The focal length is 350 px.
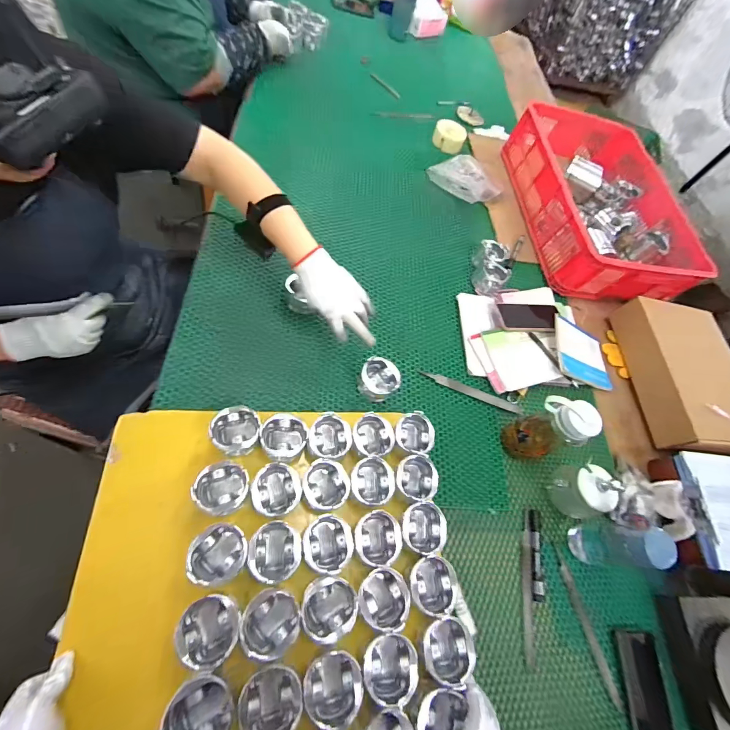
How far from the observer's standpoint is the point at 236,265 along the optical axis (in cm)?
71.3

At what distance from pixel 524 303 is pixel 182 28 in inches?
39.82

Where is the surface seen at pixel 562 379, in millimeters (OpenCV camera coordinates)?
(434, 32, 754)

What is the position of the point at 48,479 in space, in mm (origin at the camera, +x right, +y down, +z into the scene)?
(-1201, 436, 1322)

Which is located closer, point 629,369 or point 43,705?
point 43,705

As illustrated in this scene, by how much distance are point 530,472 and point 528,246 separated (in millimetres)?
596

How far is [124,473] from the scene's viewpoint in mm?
495

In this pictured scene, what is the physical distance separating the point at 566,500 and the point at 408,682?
1.313ft

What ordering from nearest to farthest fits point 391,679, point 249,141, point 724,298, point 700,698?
point 391,679
point 700,698
point 249,141
point 724,298

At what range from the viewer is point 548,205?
0.918 metres

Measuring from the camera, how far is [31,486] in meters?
1.279

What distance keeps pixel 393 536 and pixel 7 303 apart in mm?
641

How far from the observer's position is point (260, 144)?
4.142 ft

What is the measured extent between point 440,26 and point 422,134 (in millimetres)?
470

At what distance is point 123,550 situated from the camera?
473mm

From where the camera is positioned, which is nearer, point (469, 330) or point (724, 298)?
point (469, 330)

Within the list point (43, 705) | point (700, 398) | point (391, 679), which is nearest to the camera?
point (43, 705)

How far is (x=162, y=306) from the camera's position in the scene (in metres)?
0.794

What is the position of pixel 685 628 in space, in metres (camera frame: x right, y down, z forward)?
(0.539, 0.443, 0.578)

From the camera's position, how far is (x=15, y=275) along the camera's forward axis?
0.485 metres

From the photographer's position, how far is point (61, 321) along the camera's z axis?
21.24 inches

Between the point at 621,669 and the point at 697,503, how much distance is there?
0.330 m
